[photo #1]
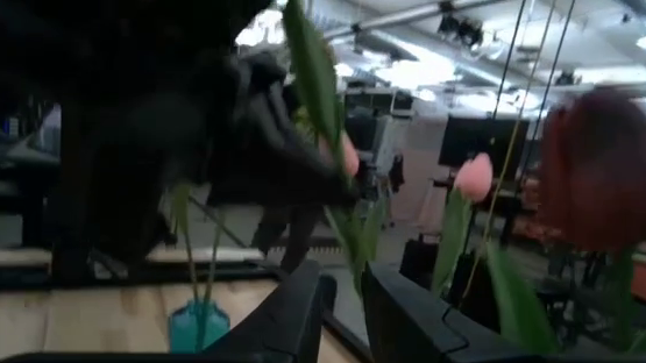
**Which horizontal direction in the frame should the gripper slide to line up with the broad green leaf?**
Right

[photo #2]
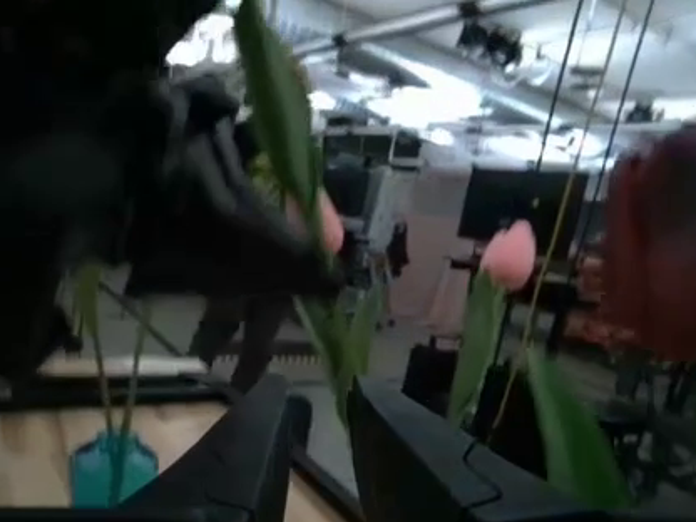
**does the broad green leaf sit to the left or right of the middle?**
Right

